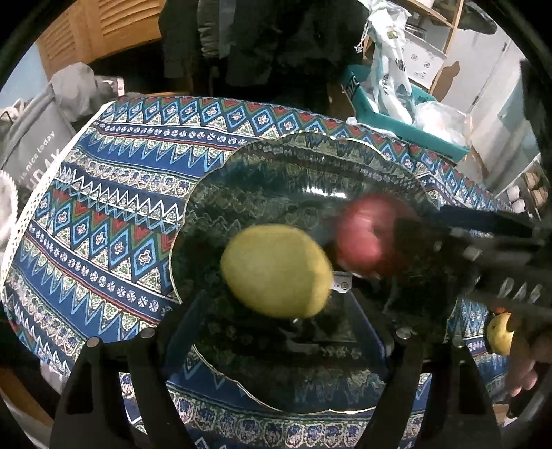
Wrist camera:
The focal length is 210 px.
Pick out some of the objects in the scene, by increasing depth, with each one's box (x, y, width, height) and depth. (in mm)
1. yellow fruit: [221, 224, 112, 94]; 126 mm
2. teal plastic basket: [341, 65, 128, 98]; 390 mm

